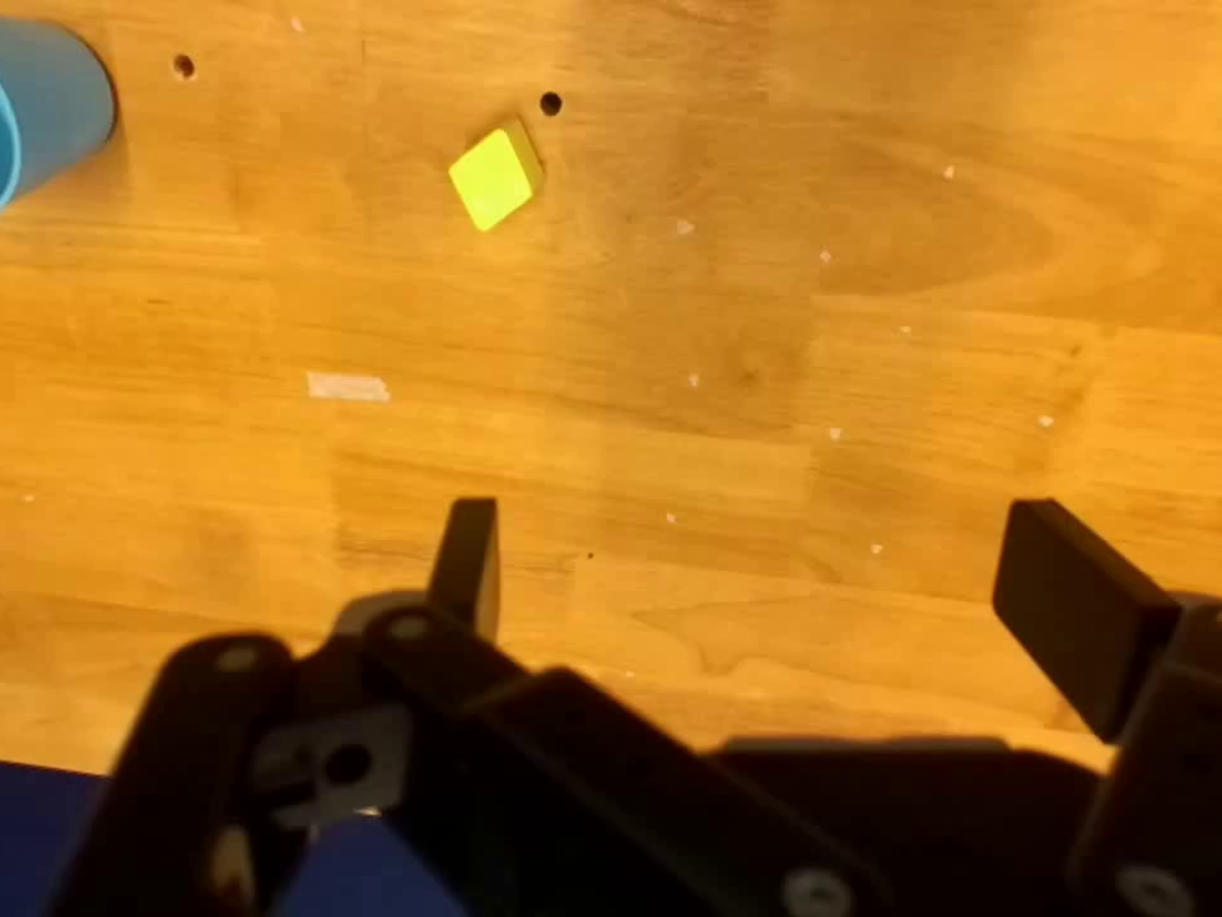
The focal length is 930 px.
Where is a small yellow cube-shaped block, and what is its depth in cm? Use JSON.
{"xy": [498, 173], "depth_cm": 37.1}
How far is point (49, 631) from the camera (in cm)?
56.2
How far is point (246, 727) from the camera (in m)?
0.095
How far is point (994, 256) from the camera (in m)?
0.394
